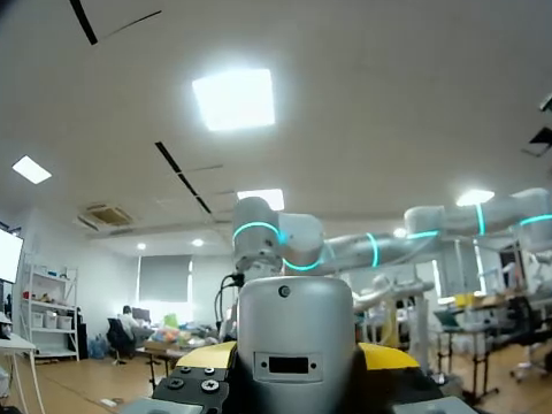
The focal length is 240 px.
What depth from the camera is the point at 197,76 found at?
1629 mm

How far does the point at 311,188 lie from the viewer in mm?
3236

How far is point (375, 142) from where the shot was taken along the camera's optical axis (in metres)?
2.366

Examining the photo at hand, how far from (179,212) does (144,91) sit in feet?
7.629

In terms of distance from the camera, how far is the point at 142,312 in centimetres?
439.7

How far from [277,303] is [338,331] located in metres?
0.026

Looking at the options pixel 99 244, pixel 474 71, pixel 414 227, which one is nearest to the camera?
pixel 414 227

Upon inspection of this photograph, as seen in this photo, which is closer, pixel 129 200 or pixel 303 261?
pixel 303 261

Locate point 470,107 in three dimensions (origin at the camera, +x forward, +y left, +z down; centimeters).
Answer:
(166.9, -182.8, -107.2)

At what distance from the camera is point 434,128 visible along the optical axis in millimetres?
2046

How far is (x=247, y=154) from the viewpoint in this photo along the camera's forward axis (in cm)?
256.6

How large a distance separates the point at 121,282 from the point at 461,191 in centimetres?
696.3

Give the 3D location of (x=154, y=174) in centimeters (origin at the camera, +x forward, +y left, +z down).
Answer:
(270.3, 147.9, -43.6)

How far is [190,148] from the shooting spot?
239.3cm

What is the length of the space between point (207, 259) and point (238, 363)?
5.196m

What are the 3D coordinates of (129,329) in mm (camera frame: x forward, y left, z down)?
(3925, 3144, 2367)

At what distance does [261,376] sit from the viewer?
74 millimetres

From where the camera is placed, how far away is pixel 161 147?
7.535 ft

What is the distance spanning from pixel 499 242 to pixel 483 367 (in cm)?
354.3

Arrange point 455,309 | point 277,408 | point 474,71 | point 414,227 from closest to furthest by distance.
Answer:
point 277,408 < point 414,227 < point 474,71 < point 455,309

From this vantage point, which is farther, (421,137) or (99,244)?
(99,244)

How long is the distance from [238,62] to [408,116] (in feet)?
5.221
